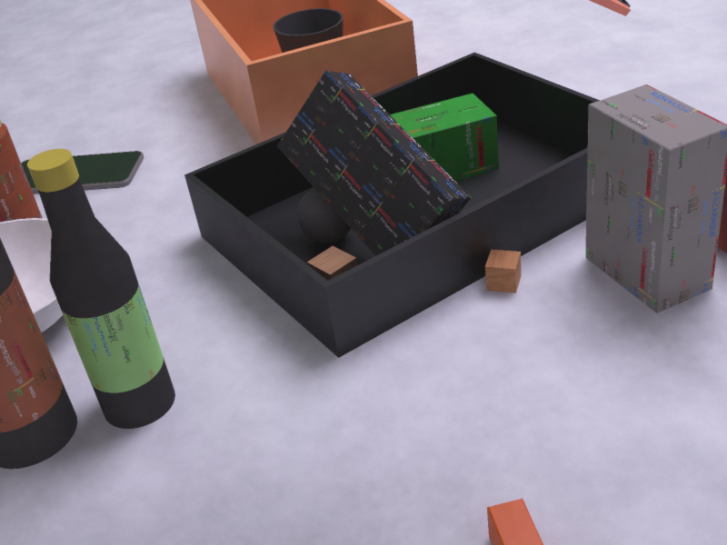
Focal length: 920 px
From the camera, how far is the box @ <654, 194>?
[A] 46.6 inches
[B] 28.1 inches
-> [B]
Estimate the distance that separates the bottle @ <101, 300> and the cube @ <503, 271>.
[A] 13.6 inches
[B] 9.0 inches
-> [A]
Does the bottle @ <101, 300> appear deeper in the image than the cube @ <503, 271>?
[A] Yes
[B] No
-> [B]
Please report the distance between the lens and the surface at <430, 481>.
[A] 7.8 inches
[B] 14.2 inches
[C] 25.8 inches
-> [C]
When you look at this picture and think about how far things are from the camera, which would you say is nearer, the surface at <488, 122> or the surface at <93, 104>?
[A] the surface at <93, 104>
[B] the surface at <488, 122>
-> [B]
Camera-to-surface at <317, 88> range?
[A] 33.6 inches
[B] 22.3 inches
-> [A]
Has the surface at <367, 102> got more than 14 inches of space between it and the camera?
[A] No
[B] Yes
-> [B]
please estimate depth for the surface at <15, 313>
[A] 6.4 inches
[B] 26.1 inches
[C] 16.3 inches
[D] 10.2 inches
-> [B]
